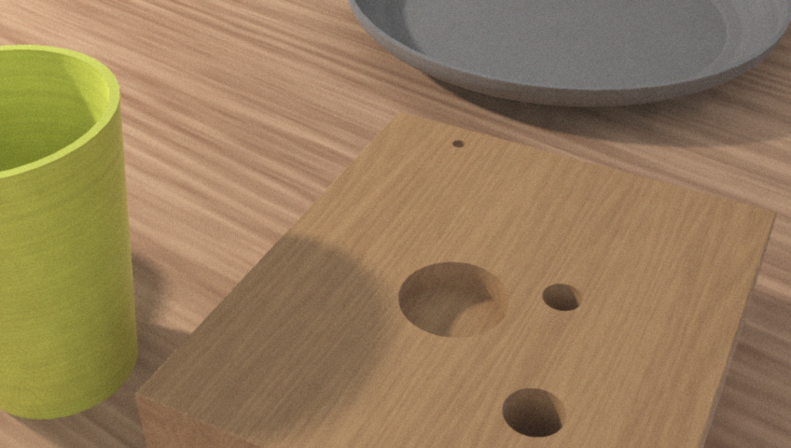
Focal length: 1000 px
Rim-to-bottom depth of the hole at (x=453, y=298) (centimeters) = 1
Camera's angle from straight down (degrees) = 52
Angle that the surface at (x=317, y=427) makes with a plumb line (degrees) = 90
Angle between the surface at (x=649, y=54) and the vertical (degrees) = 90
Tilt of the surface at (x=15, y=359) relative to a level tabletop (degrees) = 84
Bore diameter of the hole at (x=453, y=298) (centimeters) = 3
